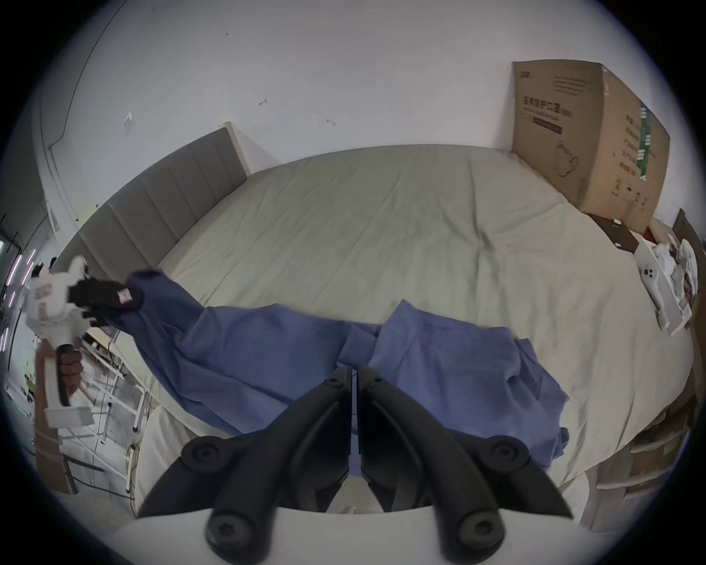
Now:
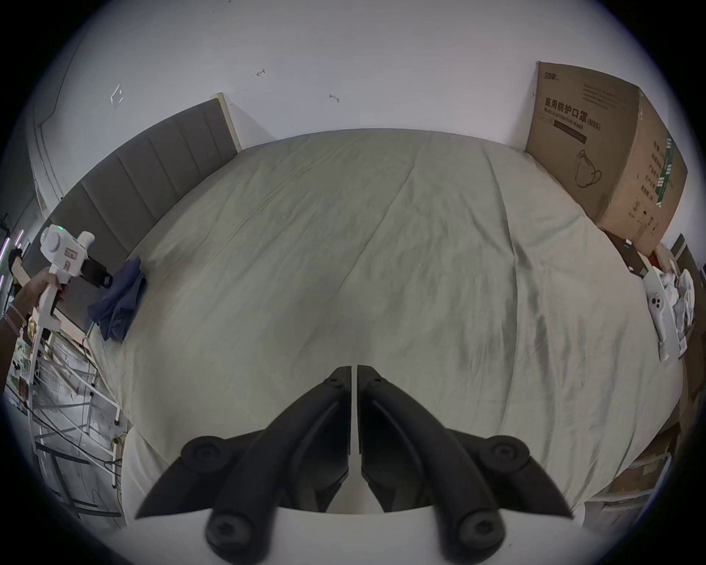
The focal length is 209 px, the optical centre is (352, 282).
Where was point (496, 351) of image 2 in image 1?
[457, 317]
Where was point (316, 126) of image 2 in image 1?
[316, 149]
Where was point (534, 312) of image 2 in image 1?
[495, 285]
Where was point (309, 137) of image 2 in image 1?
[311, 159]
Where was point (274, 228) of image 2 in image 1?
[283, 239]
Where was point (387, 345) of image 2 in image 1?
[365, 315]
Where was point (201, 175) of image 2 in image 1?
[216, 199]
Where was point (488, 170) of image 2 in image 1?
[468, 173]
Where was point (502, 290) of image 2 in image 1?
[465, 271]
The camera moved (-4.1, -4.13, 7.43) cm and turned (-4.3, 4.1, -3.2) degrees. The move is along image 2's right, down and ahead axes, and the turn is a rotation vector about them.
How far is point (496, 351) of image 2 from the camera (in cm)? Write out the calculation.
Match in image 1: (457, 317)
Lens distortion: too large to triangulate
Estimated depth ≈ 18.5 cm
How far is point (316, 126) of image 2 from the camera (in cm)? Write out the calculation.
Match in image 1: (316, 149)
Lens distortion: too large to triangulate
Estimated depth ≈ 81.6 cm
